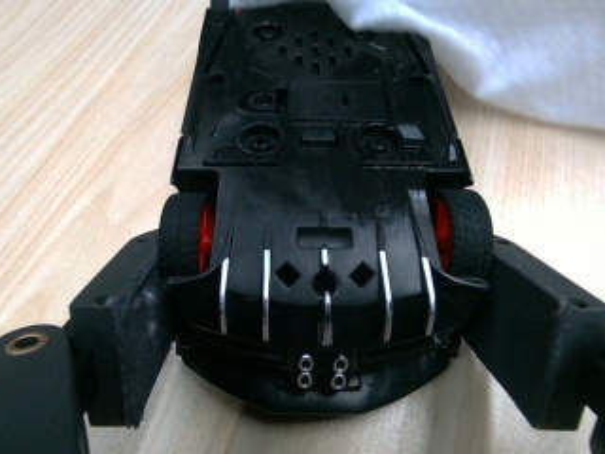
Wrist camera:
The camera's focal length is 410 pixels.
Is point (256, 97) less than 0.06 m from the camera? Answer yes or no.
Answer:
No
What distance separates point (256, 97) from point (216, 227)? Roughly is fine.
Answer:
0.04 m
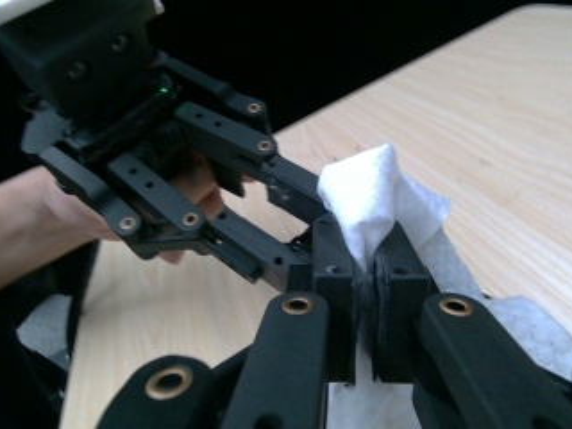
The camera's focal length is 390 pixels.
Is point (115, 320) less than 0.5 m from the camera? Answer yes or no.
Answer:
Yes
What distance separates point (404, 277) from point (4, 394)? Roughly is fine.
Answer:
0.42 m
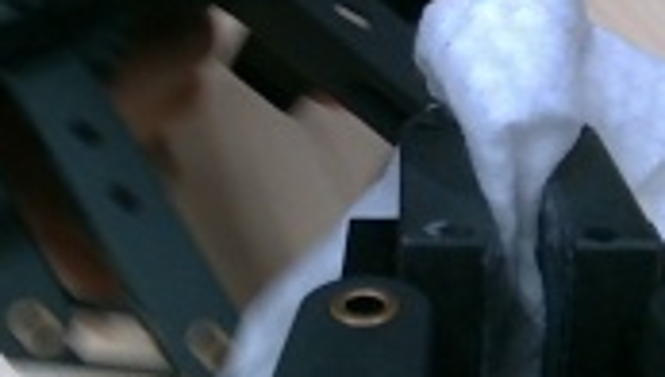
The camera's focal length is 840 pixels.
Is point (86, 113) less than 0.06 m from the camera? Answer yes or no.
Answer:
No
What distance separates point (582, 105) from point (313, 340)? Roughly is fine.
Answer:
0.05 m
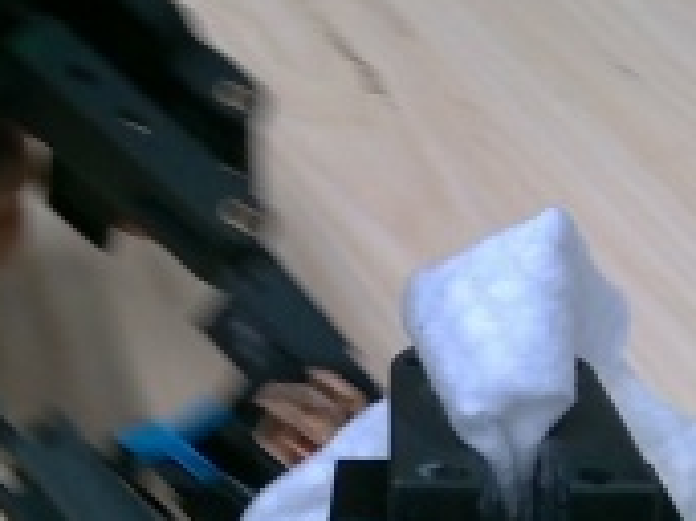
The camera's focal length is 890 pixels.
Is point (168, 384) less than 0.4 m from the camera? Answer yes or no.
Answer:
Yes
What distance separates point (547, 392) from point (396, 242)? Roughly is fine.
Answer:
0.16 m
